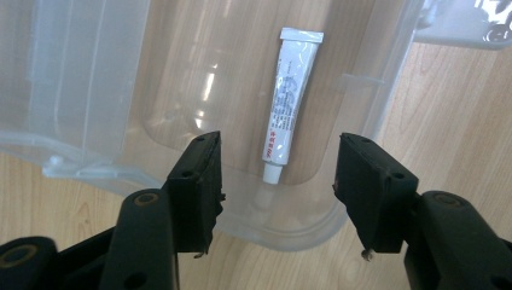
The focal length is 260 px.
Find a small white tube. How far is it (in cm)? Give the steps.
Pixel: (301, 41)
Opposite edges: (265, 182), (303, 31)
Size in pixels = √((303 − 265)² + (182 − 31)²) = 156 px
True size ≈ 13.2 cm
Distance = focal length × true size ÷ size in pixels = 260 × 13.2 ÷ 156 = 22.0 cm
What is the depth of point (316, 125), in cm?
22.8
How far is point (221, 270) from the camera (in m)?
0.27
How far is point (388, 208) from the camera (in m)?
0.07
